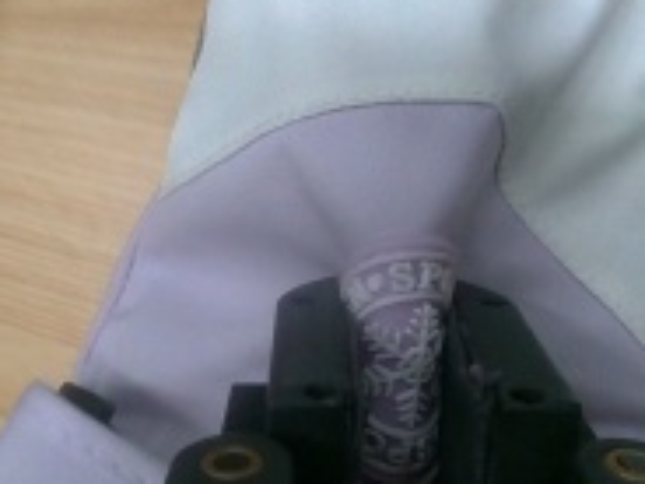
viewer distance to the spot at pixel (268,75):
11.1 centimetres
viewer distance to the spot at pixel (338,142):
10.3 centimetres
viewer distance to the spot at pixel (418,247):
9.9 centimetres
